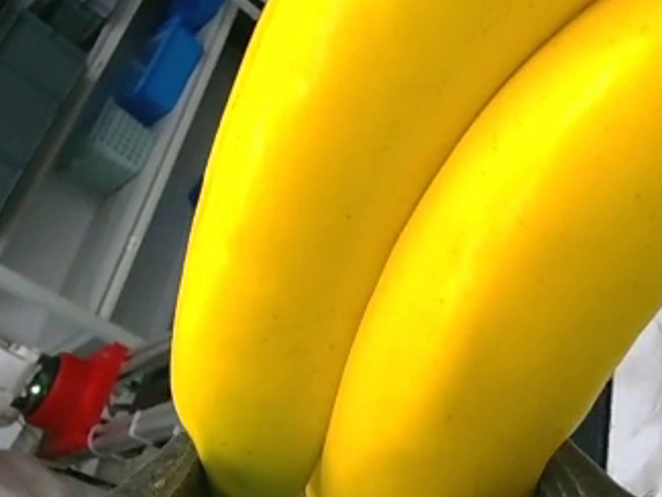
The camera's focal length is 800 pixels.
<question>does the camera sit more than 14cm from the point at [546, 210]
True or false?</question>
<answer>false</answer>
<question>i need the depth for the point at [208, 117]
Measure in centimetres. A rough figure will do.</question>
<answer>Estimated at 282cm.</answer>
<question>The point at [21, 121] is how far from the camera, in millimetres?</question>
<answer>Its depth is about 2045mm.</answer>
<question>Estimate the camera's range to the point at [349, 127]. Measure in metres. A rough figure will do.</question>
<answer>Roughly 0.10m.</answer>
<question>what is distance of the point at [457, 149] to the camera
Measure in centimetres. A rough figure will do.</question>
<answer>About 10cm.</answer>
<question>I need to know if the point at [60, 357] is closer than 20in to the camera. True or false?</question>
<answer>false</answer>
